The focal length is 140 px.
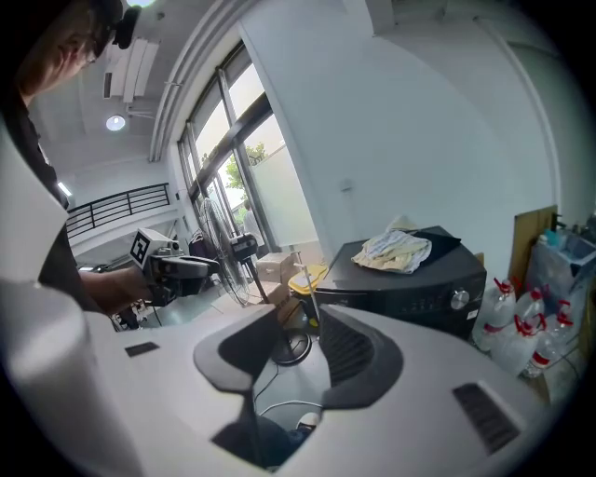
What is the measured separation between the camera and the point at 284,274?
1538mm

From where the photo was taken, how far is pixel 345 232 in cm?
116.6

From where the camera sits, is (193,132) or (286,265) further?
(193,132)

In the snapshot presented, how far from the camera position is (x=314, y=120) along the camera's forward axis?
0.971m

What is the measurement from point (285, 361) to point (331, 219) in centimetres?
131.6

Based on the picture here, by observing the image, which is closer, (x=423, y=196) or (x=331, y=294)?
(x=331, y=294)

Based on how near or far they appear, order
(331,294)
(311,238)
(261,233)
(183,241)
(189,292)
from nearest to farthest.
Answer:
(189,292)
(331,294)
(311,238)
(261,233)
(183,241)

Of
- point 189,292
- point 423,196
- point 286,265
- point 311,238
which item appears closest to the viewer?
point 189,292

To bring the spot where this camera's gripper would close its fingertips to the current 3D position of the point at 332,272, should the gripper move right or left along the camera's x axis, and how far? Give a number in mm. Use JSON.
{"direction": "right", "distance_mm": 166}

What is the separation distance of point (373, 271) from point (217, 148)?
285.7 cm

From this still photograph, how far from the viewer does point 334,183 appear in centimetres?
108.1

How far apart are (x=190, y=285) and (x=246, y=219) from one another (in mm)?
2183

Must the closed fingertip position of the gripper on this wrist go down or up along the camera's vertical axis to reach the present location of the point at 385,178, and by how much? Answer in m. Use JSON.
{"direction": "up", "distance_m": 0.461}

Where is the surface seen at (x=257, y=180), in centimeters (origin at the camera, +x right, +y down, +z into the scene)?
(-60.0, -82.2, 195.9)

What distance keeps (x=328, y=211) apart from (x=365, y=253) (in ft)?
2.185

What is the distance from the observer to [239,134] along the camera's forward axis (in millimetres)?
1747

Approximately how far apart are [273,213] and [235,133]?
1.376m

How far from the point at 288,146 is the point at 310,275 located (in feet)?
3.991

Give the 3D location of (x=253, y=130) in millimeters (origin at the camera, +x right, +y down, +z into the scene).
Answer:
(-641, -1524, 1712)

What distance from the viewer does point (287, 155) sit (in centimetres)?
156.0

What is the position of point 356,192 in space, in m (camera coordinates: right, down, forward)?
(0.449, -0.334, 1.011)

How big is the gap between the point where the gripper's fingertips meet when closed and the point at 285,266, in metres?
1.496

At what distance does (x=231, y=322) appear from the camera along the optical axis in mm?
62

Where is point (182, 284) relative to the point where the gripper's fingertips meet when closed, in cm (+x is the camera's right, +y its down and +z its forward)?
(-25.0, 5.6, 14.4)

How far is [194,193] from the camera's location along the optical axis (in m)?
3.149

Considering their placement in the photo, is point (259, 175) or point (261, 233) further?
point (261, 233)

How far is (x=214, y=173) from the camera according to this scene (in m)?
2.446
